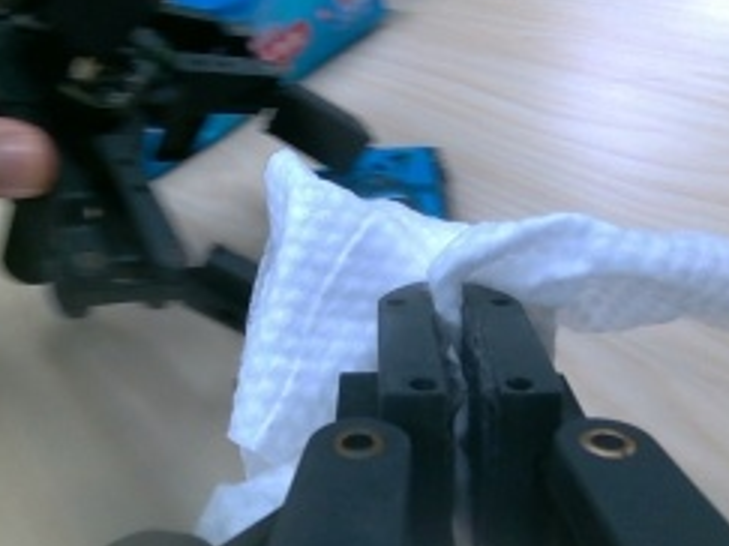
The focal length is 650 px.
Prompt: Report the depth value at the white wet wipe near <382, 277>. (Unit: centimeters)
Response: It's about 10.8 cm away.

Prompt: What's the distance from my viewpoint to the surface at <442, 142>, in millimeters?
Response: The camera is 309 mm from the surface at <442, 142>.

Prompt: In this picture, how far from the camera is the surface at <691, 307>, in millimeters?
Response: Estimated at 96 mm.

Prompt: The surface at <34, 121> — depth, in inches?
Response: It's about 7.2 in away.

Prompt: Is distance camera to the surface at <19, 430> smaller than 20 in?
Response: Yes.

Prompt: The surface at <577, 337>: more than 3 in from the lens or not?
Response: Yes.

